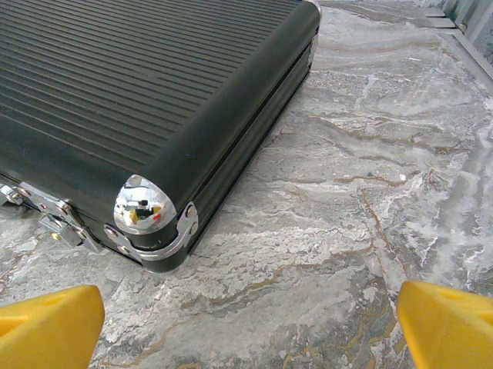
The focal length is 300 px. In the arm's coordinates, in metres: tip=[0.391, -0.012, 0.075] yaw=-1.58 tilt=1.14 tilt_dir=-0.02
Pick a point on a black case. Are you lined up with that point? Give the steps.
Black case: at (139, 85)
Where the gripper would land, going straight down: (249, 341)
Gap right in the picture ≈ -0.052 m
Gap up in the picture ≈ 0.098 m
Picture right, in the arm's axes = (cos(yaw), sin(yaw)) = (cos(-1.58), sin(-1.58)) = (-0.009, -1.000)
Picture up, in the arm's axes = (-sin(yaw), cos(yaw)) = (1.000, -0.009)
Move = gap right × picture right + gap up × picture up = -0.052 × (-0.009, -1.000) + 0.098 × (1.000, -0.009) = (0.098, 0.051) m
New position = tip + move = (0.391, -0.012) + (0.098, 0.051) = (0.489, 0.039) m
Distance to move = √(0.098² + 0.051²) = 0.110 m
Lined up (within 0.02 m)? 0.110 ≥ 0.02, so no
